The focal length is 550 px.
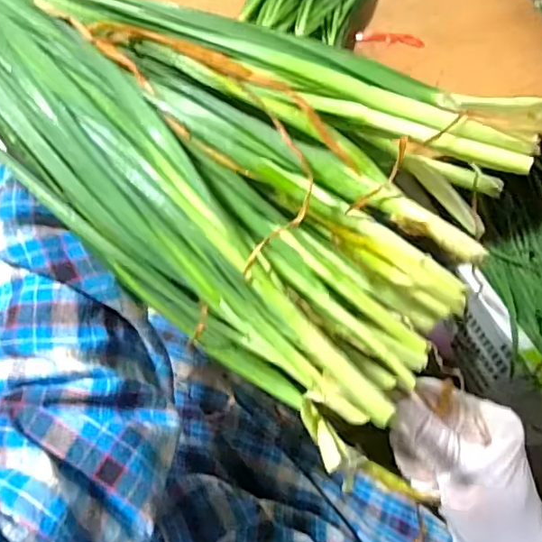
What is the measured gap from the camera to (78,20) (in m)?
0.25

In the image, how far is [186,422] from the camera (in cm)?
57.0

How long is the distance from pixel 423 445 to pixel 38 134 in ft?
0.81

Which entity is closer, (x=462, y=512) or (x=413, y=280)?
(x=413, y=280)

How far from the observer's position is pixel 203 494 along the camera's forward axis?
0.47 metres

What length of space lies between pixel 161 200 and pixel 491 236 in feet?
2.04

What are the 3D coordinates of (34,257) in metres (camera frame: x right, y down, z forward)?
(-0.129, -0.008, 0.292)

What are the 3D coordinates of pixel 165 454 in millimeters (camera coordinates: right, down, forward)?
(-59, 99, 308)

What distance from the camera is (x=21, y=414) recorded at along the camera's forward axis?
272 mm

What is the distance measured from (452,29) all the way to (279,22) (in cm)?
19.7

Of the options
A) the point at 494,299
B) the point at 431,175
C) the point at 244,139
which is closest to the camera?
the point at 244,139

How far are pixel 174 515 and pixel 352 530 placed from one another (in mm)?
163

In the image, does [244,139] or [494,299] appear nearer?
[244,139]

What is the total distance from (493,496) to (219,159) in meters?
0.21

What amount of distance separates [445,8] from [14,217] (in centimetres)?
54.7

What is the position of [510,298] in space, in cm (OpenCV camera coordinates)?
(31.1, 3.3, 73.9)

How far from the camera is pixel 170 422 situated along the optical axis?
1.049 feet

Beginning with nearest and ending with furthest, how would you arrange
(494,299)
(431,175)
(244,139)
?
(244,139), (431,175), (494,299)

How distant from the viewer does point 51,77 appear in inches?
9.79

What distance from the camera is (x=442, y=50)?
597 mm

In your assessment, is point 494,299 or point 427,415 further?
point 494,299

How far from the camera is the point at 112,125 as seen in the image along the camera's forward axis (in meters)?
0.25

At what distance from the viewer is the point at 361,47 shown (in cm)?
61.8
